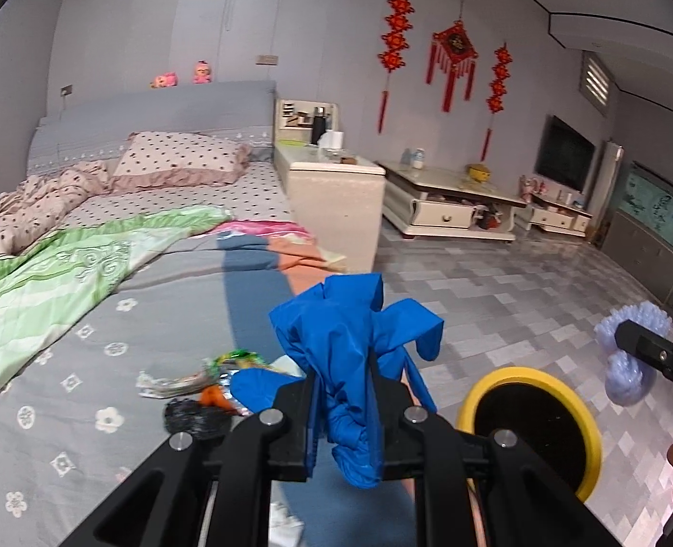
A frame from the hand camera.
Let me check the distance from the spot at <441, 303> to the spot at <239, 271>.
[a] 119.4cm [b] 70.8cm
[a] 119.4cm
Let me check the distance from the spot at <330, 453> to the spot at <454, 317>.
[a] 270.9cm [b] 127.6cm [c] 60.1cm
[b] 127.6cm
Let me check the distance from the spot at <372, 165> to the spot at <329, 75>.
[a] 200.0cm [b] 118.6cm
[b] 118.6cm
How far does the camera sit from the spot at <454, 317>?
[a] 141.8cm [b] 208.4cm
[a] 141.8cm
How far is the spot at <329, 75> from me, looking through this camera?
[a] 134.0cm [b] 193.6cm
[b] 193.6cm
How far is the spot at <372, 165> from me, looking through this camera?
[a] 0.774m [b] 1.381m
[b] 1.381m
